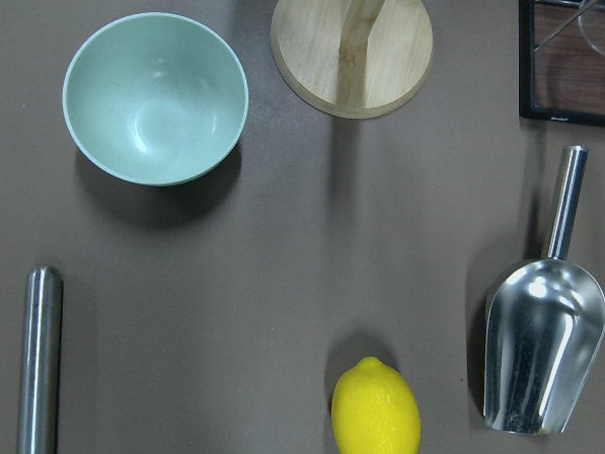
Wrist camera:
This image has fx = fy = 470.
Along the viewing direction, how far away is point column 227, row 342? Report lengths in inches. I'd say 14.9 in.
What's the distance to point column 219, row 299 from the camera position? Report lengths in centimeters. Point column 219, row 299 sits about 38.3 cm away.
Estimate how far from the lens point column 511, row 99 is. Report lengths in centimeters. 44.4 cm or so.
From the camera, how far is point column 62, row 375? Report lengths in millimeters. Estimated at 357 mm.
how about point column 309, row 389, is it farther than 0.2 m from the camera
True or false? true
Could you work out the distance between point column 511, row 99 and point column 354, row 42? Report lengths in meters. Around 0.160 m.
